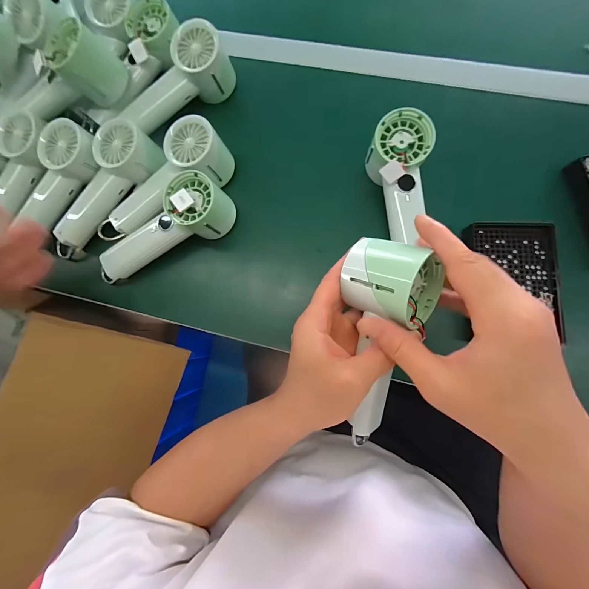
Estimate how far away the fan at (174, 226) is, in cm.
33.3
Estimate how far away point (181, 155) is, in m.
0.313
